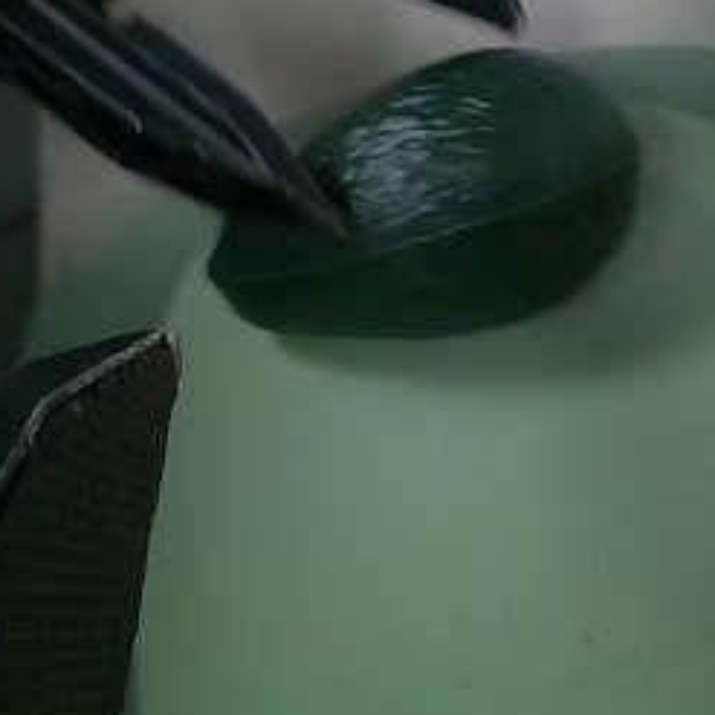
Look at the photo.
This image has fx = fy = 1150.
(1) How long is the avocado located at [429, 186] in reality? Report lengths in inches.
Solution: 3.4 in
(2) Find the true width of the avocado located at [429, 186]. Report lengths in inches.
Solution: 2.0 in
